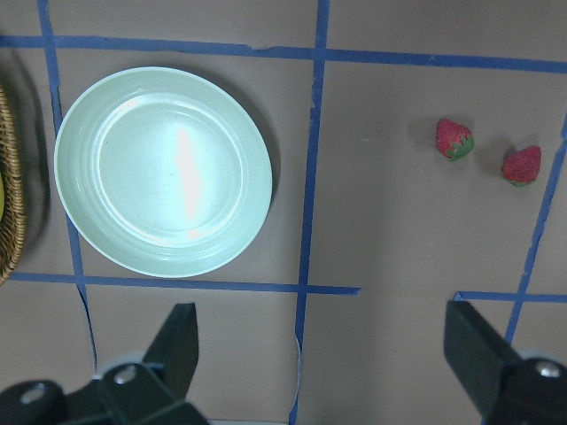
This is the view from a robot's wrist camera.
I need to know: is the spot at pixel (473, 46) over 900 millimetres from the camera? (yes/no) No
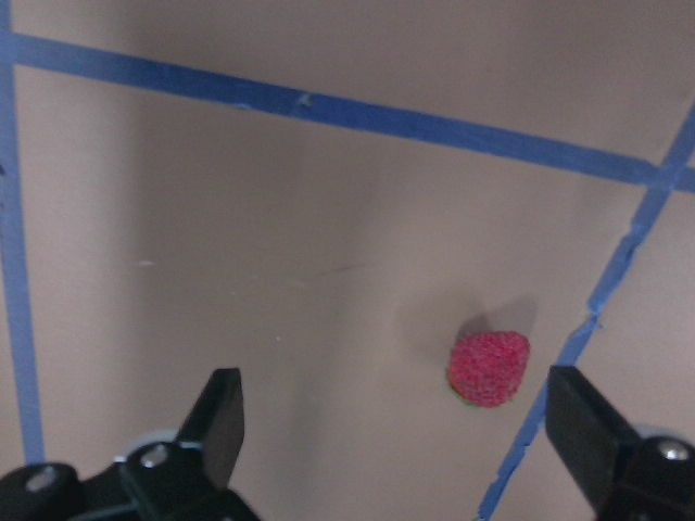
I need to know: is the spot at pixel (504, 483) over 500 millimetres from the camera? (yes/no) No
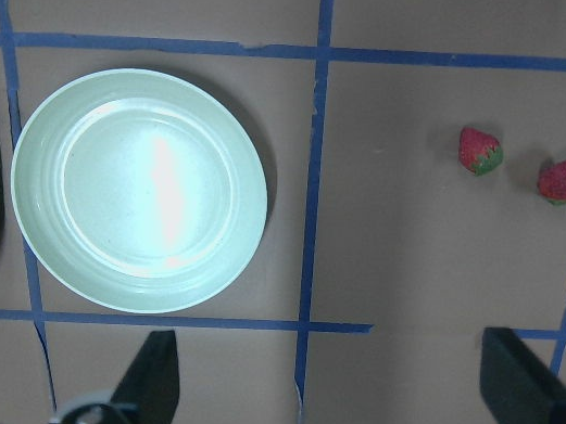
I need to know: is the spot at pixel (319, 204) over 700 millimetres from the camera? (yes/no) No
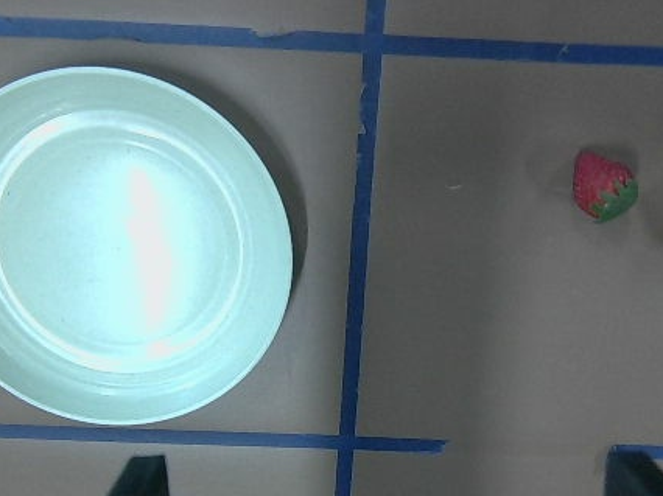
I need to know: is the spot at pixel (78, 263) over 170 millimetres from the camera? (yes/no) Yes
